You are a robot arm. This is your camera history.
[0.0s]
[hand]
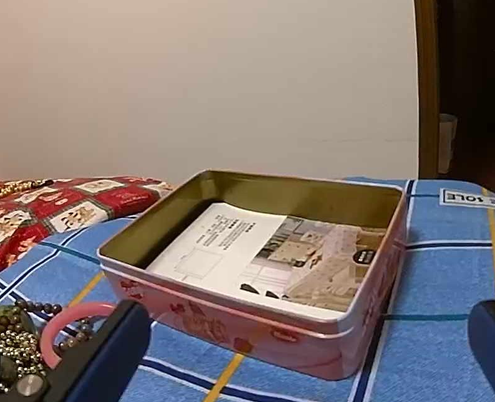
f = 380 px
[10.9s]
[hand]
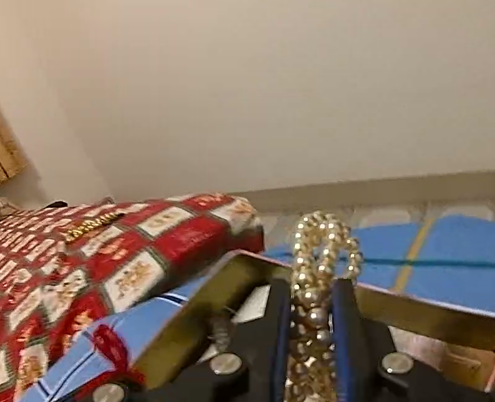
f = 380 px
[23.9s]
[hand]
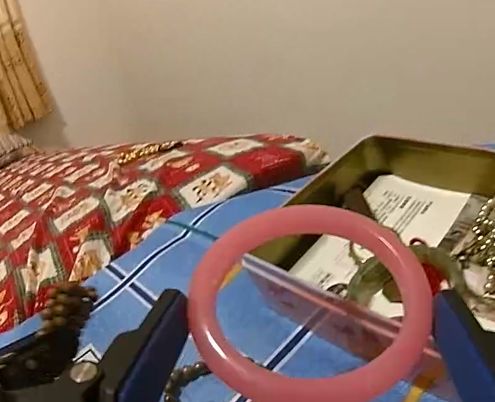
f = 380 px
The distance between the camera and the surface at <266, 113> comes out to 165.0 cm.
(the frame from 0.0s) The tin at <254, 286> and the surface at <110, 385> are 20.6 cm apart.
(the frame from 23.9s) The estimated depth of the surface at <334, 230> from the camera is 13.7 cm.
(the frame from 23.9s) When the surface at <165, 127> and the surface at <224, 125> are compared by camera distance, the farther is the surface at <165, 127>.
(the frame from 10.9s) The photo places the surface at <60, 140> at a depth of 218.9 cm.
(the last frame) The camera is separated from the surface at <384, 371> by 9.6 cm.
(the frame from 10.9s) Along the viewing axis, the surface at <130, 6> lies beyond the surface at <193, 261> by 96.1 cm.
